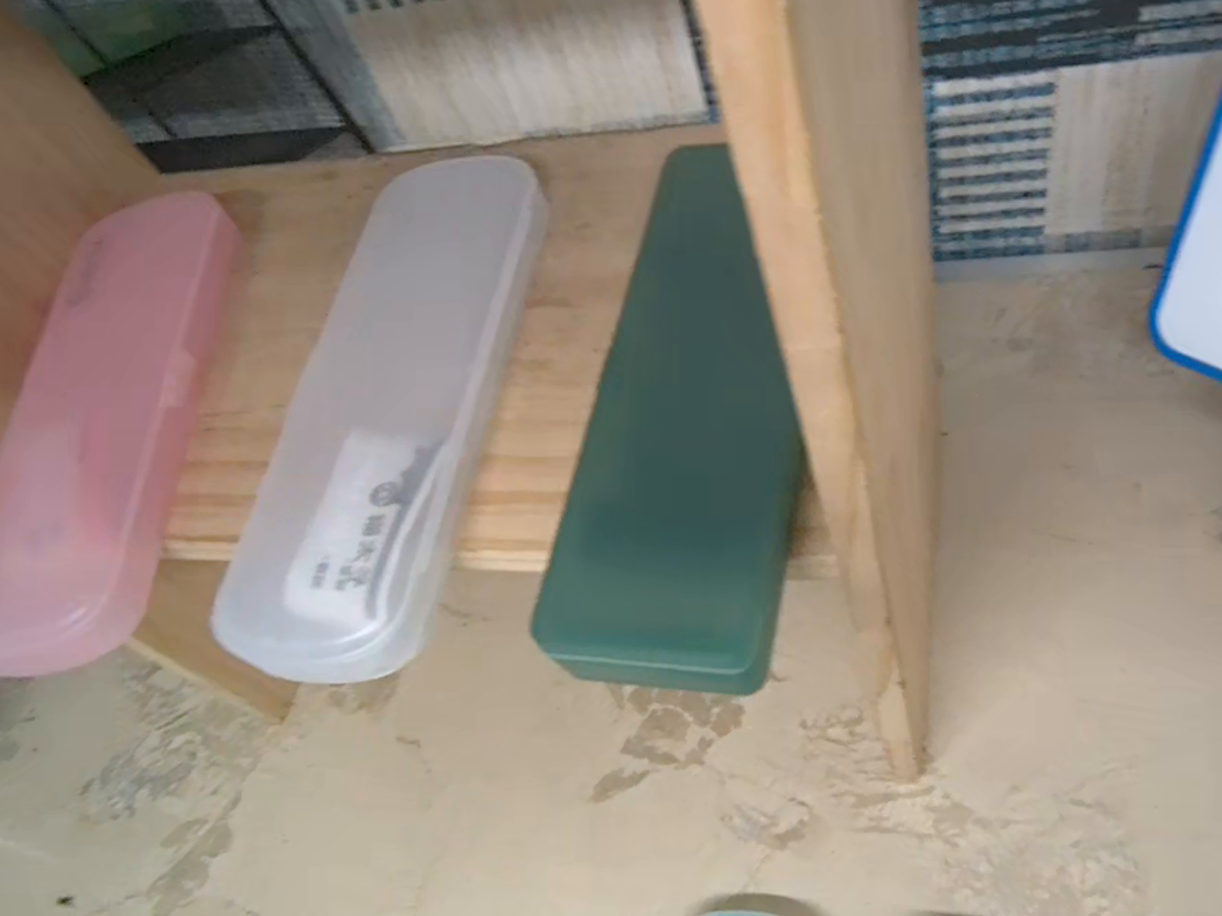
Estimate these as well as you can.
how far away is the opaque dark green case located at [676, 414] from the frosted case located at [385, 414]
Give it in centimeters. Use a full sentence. The 3D distance between the frosted case located at [385, 414] and the opaque dark green case located at [676, 414] comes to 11.6 cm.
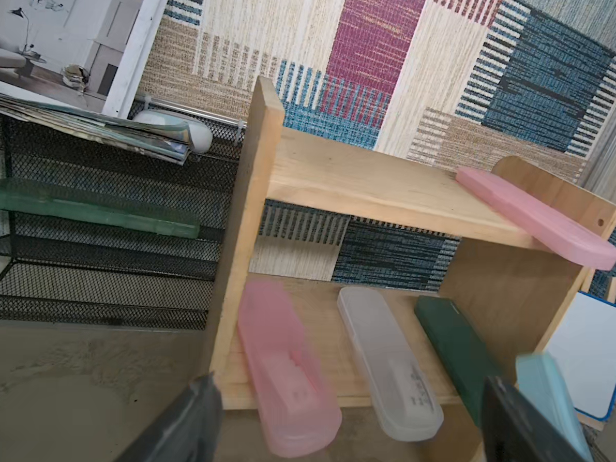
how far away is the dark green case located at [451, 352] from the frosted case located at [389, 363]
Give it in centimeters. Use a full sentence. The 3D distance between the frosted case located at [389, 363] and the dark green case located at [451, 352] comes to 10.2 cm.
